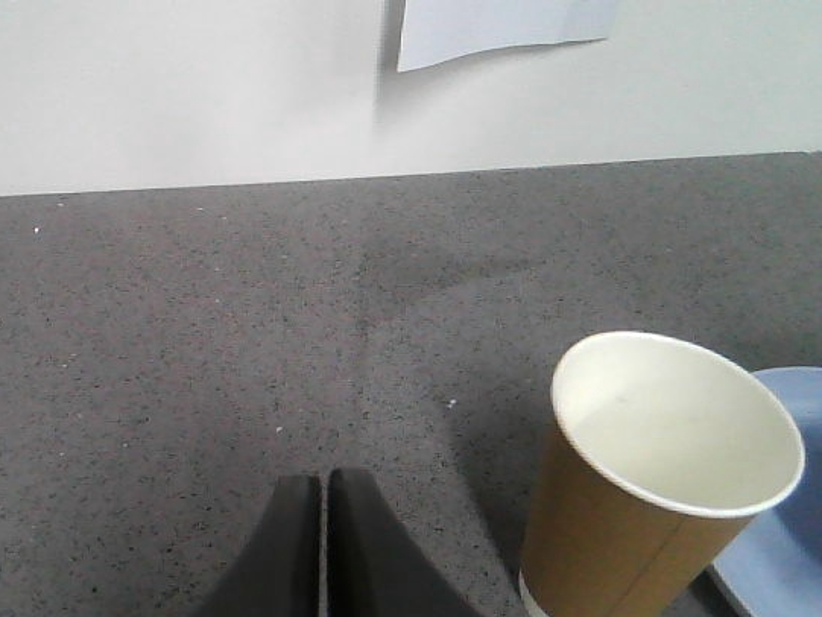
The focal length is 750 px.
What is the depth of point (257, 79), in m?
0.580
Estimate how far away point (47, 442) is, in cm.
42.1
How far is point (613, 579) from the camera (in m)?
0.298
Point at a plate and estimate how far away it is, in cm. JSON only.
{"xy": [769, 570], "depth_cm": 37.0}
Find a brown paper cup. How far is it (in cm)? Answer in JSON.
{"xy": [672, 447], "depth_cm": 33.1}
